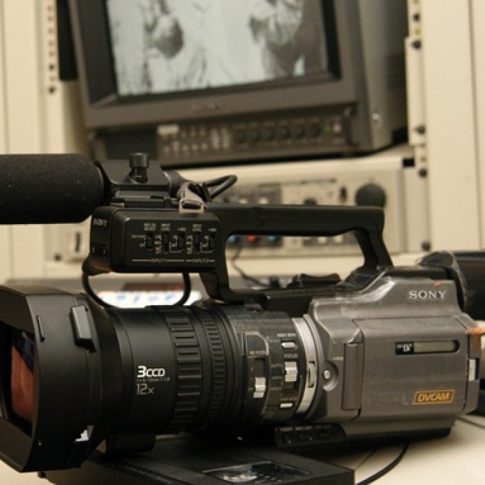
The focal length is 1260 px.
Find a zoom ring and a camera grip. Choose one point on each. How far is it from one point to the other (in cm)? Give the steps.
Zoom ring: pixel (185, 369), depth: about 75.3 cm
Camera grip: pixel (298, 227), depth: about 81.2 cm
Offset across the image: about 11.5 cm
Depth offset = 81.2 - 75.3 = 5.9 cm
Distance = sqrt(offset across the image^2 + depth offset^2) = sqrt(11.5^2 + 5.9^2) = 12.9 cm
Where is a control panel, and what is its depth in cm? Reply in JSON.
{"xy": [235, 138], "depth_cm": 142.6}
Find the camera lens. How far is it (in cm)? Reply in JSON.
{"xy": [127, 373], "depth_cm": 73.9}
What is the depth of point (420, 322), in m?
0.803
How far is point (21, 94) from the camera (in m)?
1.498
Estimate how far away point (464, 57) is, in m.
1.258
